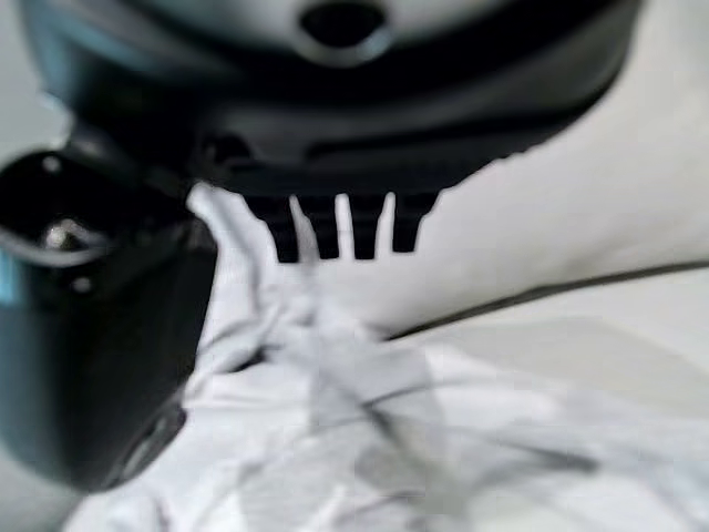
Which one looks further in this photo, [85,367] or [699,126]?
[699,126]

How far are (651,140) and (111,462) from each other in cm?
37.7

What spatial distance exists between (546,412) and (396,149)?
0.219 meters

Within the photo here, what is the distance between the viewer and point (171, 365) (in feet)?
0.292

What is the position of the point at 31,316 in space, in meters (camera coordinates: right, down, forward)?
(-0.060, 0.007, 0.063)

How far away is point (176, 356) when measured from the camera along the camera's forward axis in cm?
8.9

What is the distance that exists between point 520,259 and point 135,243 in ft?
0.937

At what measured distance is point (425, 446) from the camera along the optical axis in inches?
9.08

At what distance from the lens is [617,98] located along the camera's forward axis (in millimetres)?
263

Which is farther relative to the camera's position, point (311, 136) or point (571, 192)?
point (571, 192)

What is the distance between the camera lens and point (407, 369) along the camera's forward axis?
27.9 cm

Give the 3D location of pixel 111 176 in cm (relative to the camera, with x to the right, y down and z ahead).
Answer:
(-4.8, -2.0, 6.6)

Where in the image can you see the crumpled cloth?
(365,442)

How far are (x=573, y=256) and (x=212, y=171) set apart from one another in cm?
29.9

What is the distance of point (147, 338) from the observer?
78 mm

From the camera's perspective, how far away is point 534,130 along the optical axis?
0.061 m

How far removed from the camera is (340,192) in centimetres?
7.6

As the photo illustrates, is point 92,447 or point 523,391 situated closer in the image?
point 92,447
